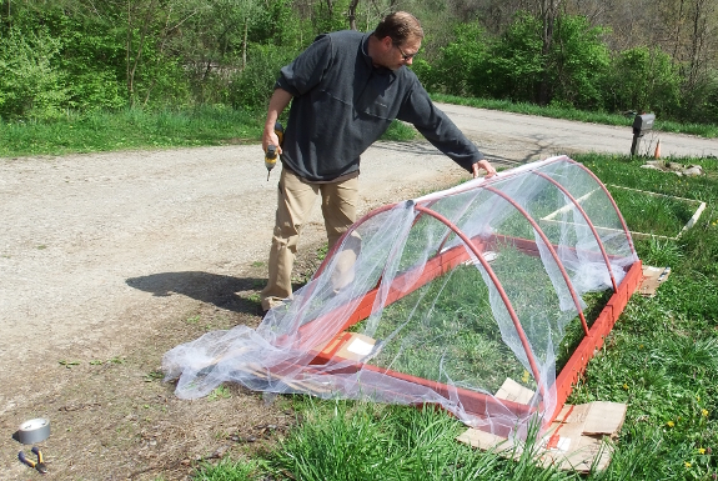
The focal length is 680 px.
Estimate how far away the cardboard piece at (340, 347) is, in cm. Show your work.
Edge pixels: (315, 350), (374, 345)
Physical size ≈ 32.5 cm
Size in the image = √((374 - 315)² + (350 - 345)²) = 59 px
Depth = focal length × physical size / size in the image = 680 × 32.5 / 59 = 374.6 cm
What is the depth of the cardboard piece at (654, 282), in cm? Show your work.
Edge pixels: (637, 292), (670, 267)
Physical size ≈ 33.6 cm
Size in the image = √((670 - 637)² + (292 - 267)²) = 41 px
Depth = focal length × physical size / size in the image = 680 × 33.6 / 41 = 557.3 cm
